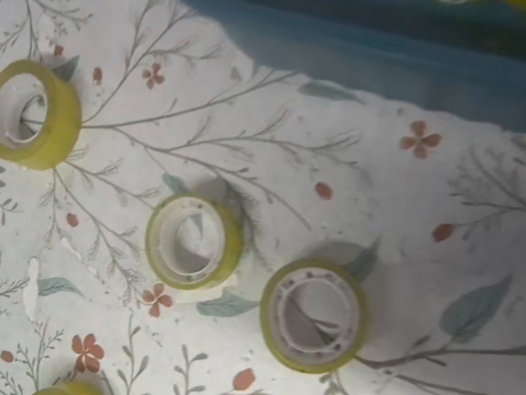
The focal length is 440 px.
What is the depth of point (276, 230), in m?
0.197
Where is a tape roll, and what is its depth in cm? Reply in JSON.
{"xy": [48, 114], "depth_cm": 21.9}
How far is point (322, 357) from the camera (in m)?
0.173
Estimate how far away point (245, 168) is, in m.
0.204
